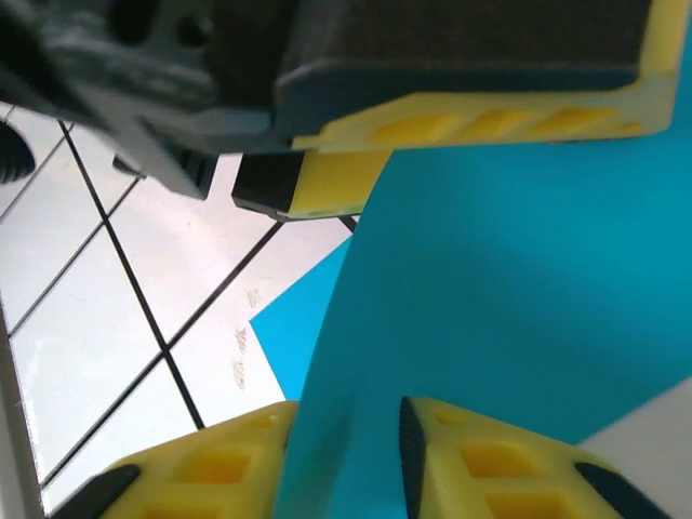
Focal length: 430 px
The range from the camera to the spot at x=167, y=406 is 0.182 meters.
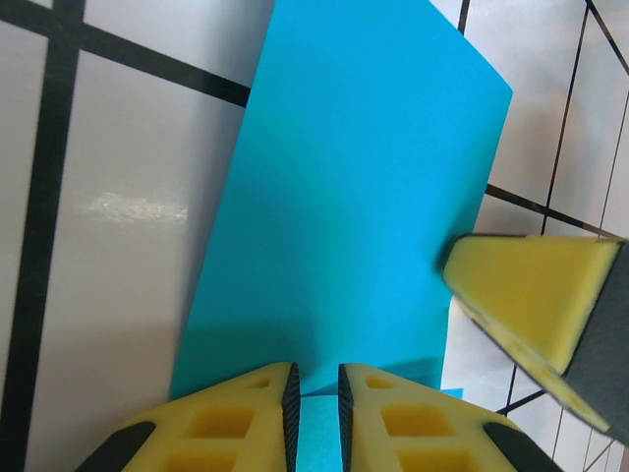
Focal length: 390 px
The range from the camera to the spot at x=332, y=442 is 0.106 meters.
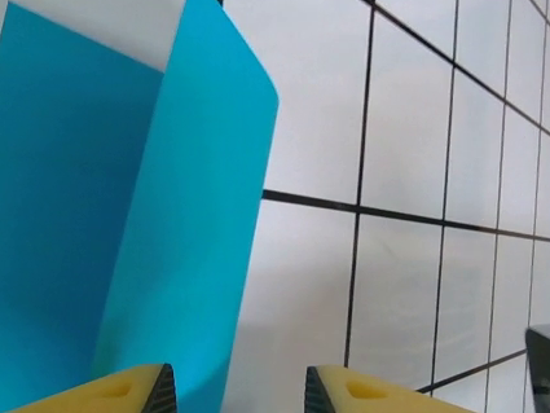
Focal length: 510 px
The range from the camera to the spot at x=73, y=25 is 0.134 meters.
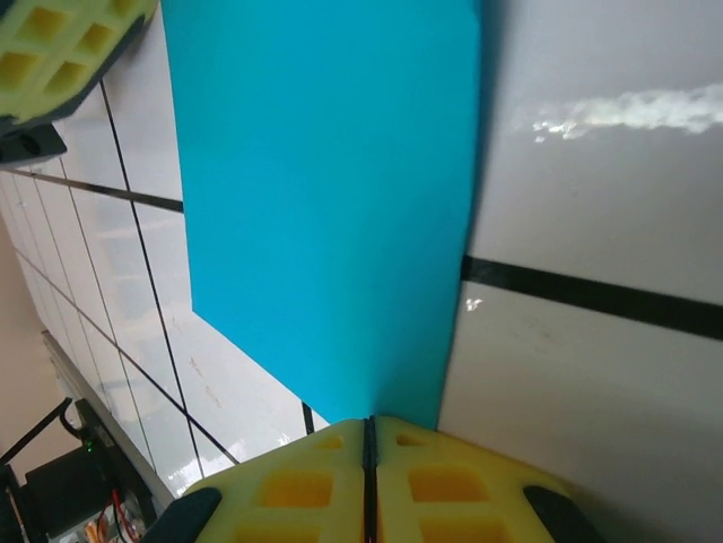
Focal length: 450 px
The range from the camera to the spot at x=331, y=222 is 0.085 meters.
